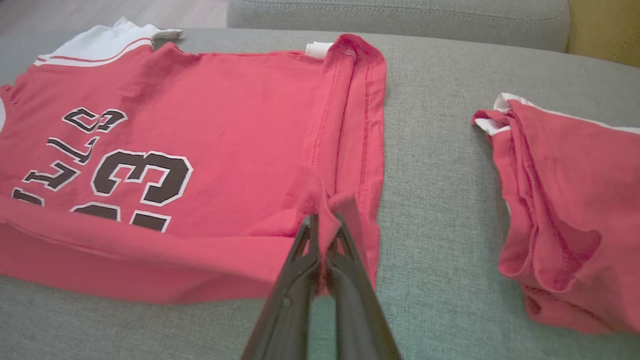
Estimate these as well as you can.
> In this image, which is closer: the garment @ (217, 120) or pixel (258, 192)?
pixel (258, 192)
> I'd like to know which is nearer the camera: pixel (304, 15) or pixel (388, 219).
pixel (388, 219)
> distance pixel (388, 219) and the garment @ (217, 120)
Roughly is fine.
16 centimetres
